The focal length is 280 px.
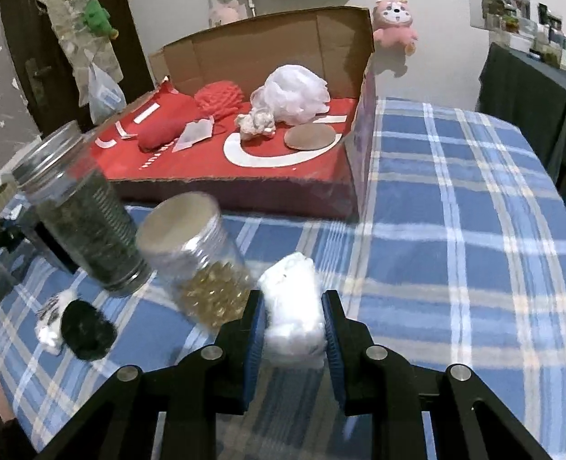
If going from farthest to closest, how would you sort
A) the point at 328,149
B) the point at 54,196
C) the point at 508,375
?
1. the point at 328,149
2. the point at 54,196
3. the point at 508,375

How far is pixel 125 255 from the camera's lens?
0.18m

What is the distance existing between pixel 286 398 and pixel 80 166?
0.578 feet

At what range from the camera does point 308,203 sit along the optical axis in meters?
0.19

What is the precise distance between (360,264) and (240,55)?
0.37 metres

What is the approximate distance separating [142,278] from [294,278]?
13.8 cm

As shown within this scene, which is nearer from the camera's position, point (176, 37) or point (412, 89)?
point (412, 89)

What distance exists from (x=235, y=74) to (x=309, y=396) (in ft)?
1.45

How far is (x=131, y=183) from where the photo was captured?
0.23m

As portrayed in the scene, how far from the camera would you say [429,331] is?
12.9 cm

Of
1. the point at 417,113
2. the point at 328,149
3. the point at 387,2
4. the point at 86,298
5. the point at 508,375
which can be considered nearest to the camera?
the point at 508,375

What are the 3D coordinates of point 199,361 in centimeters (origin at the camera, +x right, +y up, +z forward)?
(-2.5, -3.8, 7.3)

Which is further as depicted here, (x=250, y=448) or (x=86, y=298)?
(x=86, y=298)

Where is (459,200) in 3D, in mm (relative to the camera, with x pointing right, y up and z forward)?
(140, 23, 190)

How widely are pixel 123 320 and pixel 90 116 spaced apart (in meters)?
1.46

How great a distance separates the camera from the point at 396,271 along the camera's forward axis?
0.532 feet

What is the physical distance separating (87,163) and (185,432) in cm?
16.4

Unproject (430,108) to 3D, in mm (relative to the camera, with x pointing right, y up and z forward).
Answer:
(202, 166, 320)

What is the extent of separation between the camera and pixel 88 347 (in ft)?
0.47

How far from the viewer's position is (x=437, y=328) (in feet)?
0.42

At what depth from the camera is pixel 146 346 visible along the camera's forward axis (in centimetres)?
15.7

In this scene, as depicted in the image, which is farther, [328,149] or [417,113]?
[417,113]

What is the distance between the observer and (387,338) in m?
0.13
